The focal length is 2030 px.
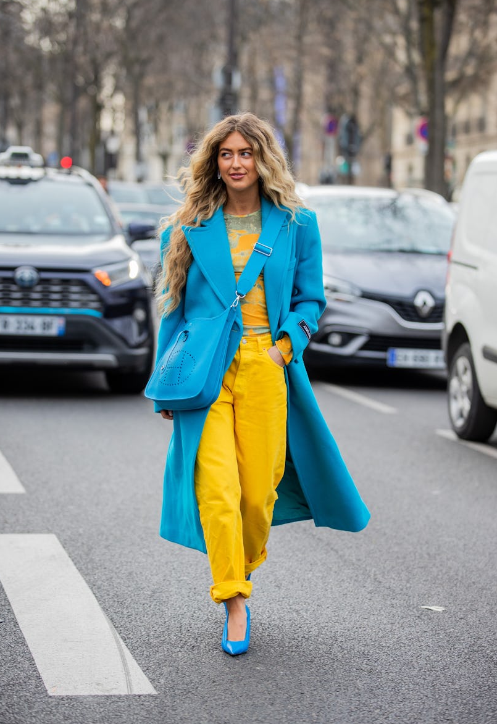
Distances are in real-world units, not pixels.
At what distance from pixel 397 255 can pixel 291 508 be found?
1113 cm

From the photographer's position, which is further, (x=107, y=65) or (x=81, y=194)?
(x=107, y=65)

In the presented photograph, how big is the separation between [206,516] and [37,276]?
8680mm

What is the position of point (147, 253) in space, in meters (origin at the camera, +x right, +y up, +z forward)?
(-1.72, 1.84, 34.55)

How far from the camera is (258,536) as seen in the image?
670cm

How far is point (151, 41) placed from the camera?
7477cm

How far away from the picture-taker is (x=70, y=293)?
589 inches

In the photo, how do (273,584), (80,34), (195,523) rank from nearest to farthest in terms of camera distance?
1. (195,523)
2. (273,584)
3. (80,34)

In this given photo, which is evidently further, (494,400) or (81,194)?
(81,194)

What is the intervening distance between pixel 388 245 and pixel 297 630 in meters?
11.6

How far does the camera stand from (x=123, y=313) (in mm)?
15187

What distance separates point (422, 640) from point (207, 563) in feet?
5.55

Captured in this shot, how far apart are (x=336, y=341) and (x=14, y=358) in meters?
3.28

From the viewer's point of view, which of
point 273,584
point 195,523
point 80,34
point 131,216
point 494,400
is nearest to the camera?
point 195,523

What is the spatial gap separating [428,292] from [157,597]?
9975 millimetres

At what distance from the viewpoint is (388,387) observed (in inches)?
701

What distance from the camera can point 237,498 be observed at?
21.0 feet

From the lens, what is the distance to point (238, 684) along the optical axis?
6.02 meters

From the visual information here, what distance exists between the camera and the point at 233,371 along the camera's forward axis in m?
6.54

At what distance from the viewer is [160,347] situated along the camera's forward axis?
6791mm

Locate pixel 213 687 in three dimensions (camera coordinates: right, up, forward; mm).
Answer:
(-102, -959, 5973)

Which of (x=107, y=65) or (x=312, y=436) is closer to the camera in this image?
(x=312, y=436)

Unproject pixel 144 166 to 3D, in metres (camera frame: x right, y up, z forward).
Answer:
(-4.08, 7.65, 79.27)
